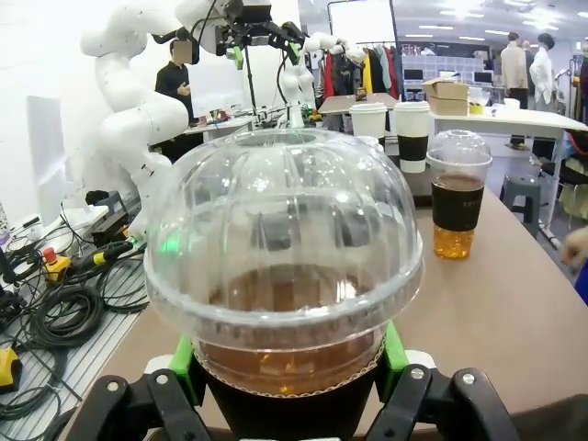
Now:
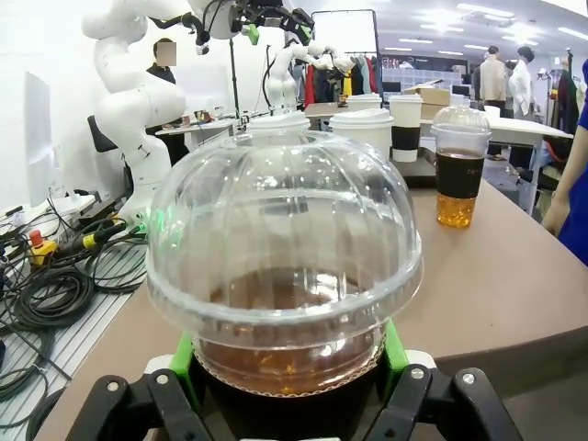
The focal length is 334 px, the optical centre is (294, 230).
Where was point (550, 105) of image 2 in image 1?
[573, 92]
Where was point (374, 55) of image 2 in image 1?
[392, 45]
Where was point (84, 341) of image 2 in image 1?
[93, 361]
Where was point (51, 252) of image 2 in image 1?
[65, 268]
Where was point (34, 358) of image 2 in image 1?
[48, 378]
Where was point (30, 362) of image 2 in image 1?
[44, 381]
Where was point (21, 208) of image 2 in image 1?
[37, 219]
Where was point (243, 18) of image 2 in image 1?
[228, 40]
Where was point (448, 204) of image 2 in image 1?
[445, 235]
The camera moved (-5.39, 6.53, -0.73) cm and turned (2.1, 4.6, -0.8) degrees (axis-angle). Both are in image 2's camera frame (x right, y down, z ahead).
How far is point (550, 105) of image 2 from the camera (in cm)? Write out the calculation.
Same point in image 1: (573, 92)
Lens distortion: too large to triangulate
Estimated depth ≈ 383.6 cm
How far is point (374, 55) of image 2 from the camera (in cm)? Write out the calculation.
Same point in image 1: (392, 45)
Lens distortion: too large to triangulate
Estimated depth ≈ 414.3 cm
